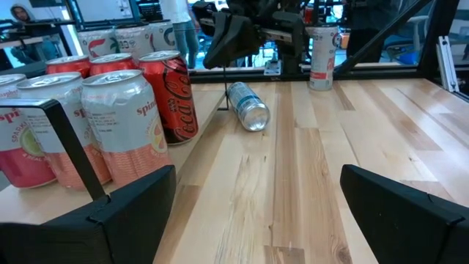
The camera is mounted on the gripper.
(1) How far away from the viewer does the red can near (111, 62) sit?
Solution: 11.7 in
(2) With depth held fixed, what translation aligns the gripper with the red can near (111, 62)?
Solution: left by 6.6 in / up by 1.6 in
